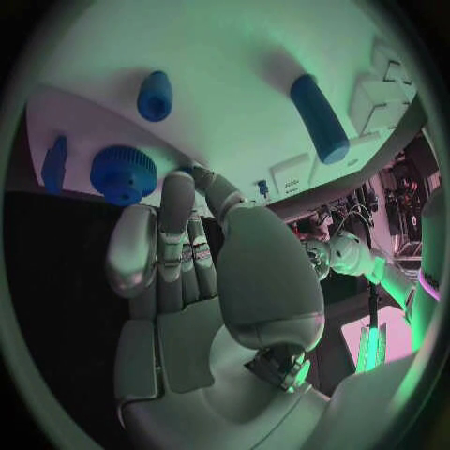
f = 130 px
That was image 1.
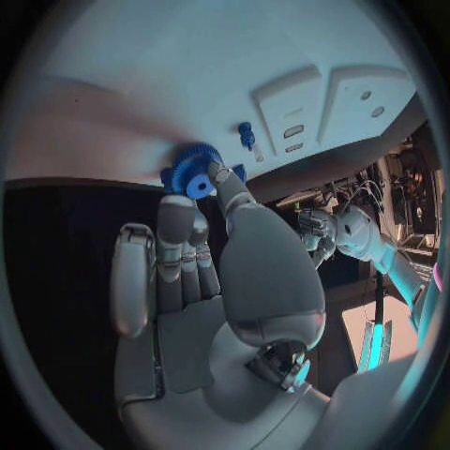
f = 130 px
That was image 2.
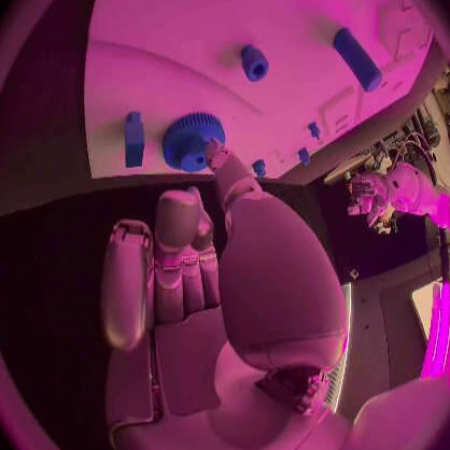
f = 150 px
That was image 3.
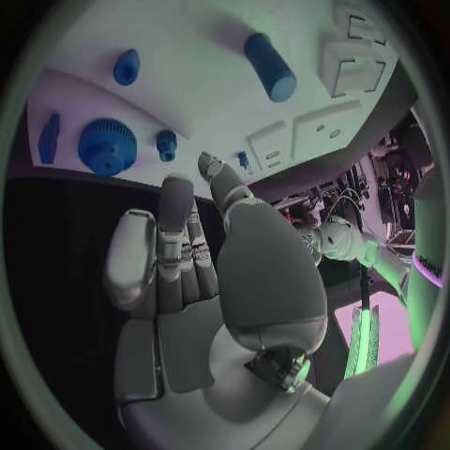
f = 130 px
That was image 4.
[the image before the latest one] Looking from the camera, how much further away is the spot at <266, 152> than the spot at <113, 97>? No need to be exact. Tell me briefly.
0.15 metres more distance.
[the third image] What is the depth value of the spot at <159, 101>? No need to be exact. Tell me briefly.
About 0.08 metres from the camera.
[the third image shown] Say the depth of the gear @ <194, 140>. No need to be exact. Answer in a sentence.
Its depth is about 0.11 metres.
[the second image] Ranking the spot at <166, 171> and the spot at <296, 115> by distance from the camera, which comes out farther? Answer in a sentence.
I'd go with the spot at <166, 171>.
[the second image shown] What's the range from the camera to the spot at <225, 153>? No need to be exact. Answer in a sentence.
The spot at <225, 153> sits about 0.14 metres away.
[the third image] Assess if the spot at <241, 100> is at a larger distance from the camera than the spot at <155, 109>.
yes
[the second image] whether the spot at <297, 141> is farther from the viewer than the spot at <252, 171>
no
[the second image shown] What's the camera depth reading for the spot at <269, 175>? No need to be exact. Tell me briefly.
About 0.26 metres.
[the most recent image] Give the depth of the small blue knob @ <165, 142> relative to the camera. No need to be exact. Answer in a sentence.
The depth is 0.10 metres.
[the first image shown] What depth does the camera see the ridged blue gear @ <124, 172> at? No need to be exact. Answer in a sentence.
I'd estimate 0.08 metres.
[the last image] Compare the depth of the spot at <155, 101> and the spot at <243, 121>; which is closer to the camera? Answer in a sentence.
The nearer one is the spot at <155, 101>.
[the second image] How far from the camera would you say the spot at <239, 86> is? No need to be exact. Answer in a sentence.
It's roughly 0.07 metres from the lens.
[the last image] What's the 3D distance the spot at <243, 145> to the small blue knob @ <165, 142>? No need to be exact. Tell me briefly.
Roughly 0.11 metres in a straight line.
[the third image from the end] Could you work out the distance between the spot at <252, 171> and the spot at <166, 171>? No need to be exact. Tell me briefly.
Looks like 0.15 metres.
